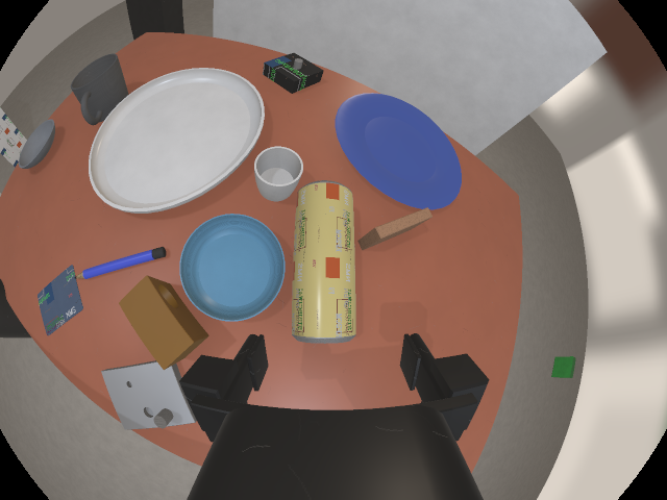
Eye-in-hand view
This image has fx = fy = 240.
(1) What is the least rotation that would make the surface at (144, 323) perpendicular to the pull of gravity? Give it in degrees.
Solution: 0
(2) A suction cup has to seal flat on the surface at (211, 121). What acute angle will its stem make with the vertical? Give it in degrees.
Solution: 0
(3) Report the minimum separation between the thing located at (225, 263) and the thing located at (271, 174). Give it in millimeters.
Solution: 30
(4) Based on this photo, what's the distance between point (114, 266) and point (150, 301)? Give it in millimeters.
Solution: 86
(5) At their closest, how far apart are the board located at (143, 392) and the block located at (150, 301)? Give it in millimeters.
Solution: 7
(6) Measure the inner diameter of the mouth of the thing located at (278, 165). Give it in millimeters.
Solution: 42
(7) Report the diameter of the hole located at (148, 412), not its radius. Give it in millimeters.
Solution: 11
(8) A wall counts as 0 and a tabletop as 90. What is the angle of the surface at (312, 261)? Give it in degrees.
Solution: 55
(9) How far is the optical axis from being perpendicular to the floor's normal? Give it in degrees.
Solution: 68
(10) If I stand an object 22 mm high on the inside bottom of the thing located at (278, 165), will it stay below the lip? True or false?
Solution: true
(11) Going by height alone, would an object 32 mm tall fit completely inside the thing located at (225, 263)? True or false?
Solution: false
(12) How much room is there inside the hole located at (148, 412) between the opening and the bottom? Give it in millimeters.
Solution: 6
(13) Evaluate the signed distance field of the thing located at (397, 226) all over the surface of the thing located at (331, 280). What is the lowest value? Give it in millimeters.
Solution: 16
